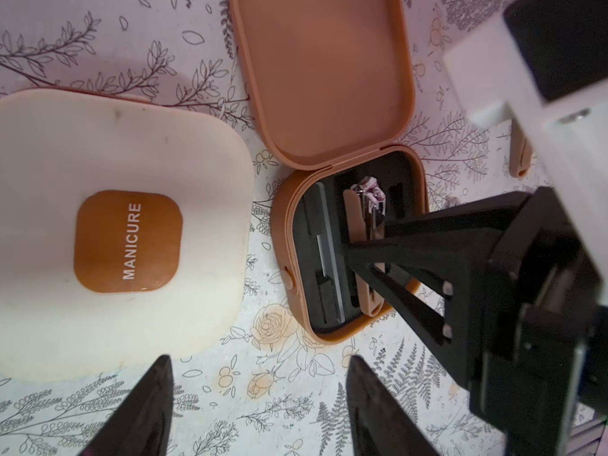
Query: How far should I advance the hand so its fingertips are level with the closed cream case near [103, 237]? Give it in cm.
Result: 3.5 centimetres
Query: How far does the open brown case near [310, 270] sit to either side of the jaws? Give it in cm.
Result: right by 2.7 centimetres
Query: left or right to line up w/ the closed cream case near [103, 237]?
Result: left
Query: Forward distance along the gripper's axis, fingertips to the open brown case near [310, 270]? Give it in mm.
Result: 75 millimetres
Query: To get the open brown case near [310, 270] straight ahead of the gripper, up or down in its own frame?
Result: down
